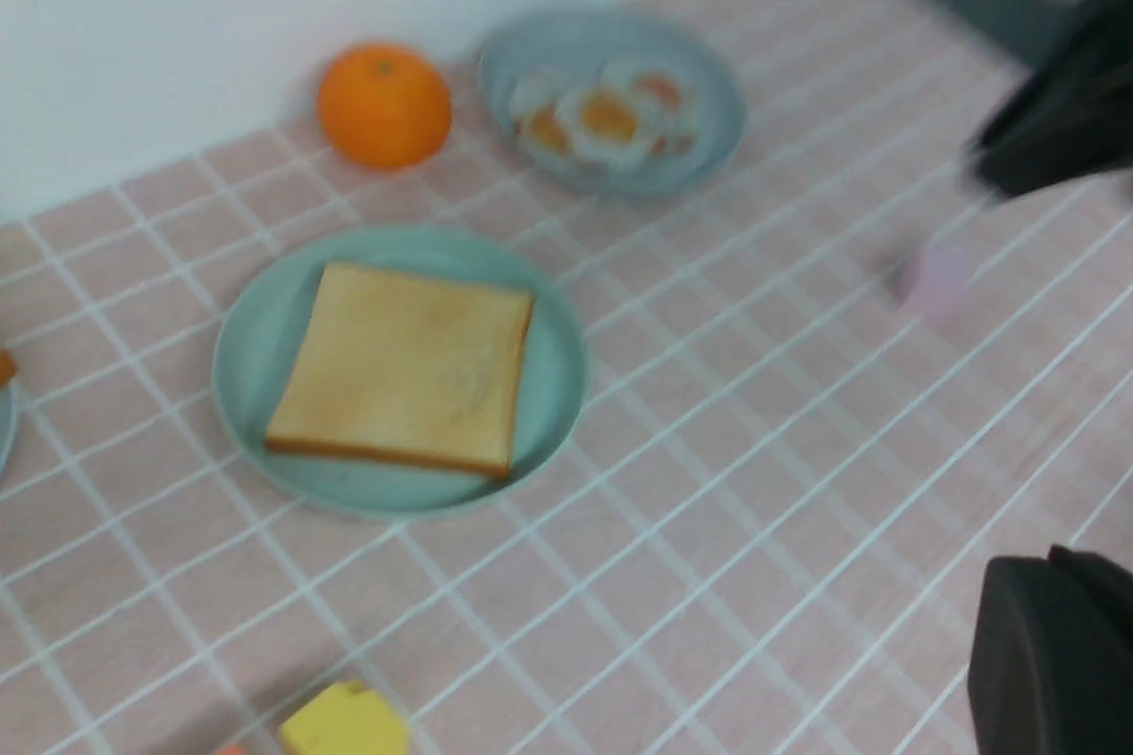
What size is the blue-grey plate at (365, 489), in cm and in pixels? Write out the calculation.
Physical size ≈ 19.7 cm
Edge pixels: (212, 371), (588, 371)
Size in pixels = 588 − 212 = 376 px
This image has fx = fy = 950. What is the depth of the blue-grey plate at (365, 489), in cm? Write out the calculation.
Depth = focal length × physical size ÷ size in pixels = 950 × 19.7 ÷ 376 = 49.8 cm
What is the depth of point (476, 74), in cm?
70.8
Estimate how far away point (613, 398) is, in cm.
55.9
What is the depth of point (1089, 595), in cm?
10.4
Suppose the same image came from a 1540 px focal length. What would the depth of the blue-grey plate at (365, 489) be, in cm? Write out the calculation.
Depth = focal length × physical size ÷ size in pixels = 1540 × 19.7 ÷ 376 = 80.7 cm
